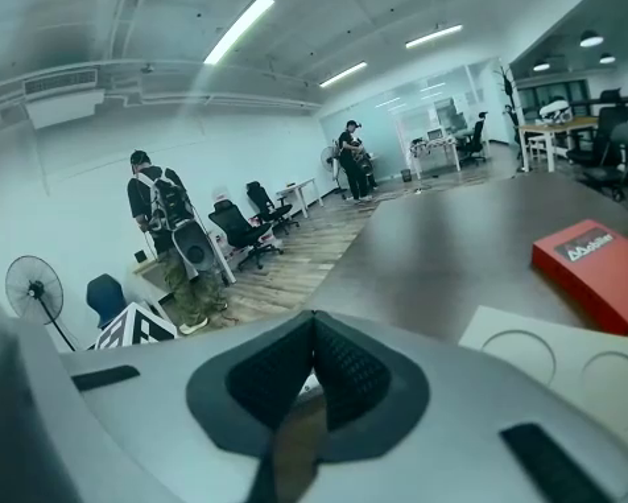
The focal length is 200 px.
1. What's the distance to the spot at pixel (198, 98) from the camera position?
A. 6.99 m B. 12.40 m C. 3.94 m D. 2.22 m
D. 2.22 m
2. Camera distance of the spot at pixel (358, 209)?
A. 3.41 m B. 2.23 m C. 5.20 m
A. 3.41 m
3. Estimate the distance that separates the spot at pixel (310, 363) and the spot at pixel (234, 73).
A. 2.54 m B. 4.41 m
B. 4.41 m
